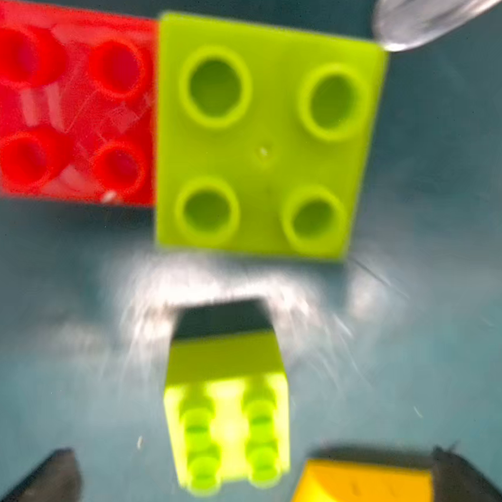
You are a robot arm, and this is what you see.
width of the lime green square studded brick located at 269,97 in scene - 33 millimetres
